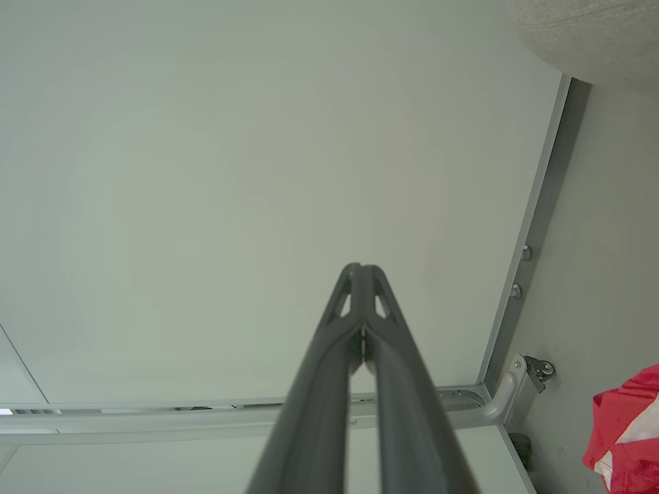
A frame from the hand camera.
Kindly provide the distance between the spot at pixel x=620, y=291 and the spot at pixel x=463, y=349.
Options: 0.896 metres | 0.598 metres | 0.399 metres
0.399 metres

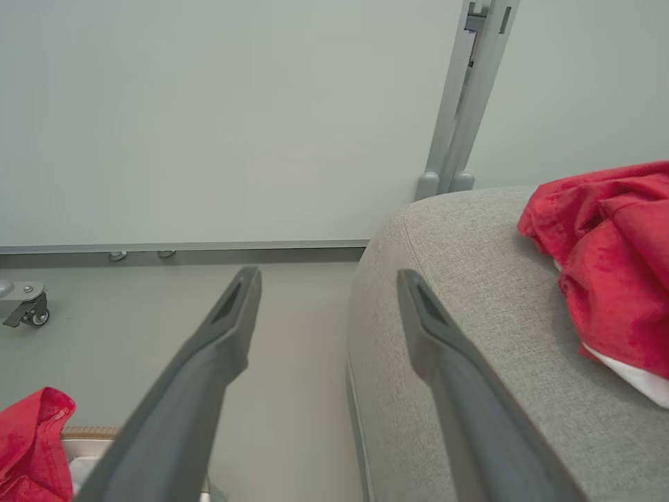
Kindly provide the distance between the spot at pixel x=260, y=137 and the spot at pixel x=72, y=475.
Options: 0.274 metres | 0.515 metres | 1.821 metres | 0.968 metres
0.515 metres

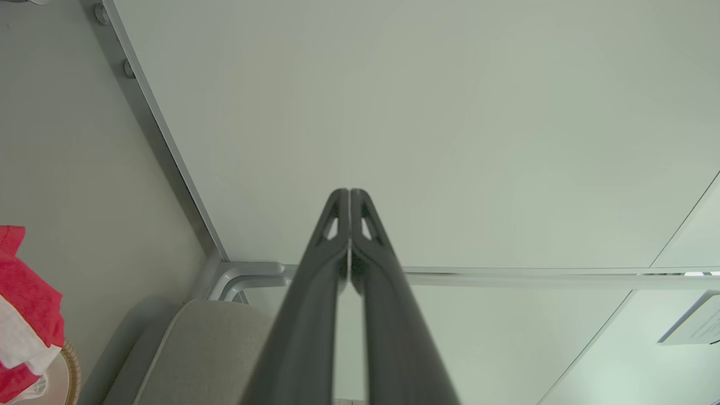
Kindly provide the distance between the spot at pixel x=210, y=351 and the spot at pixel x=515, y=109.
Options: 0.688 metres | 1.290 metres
0.688 metres

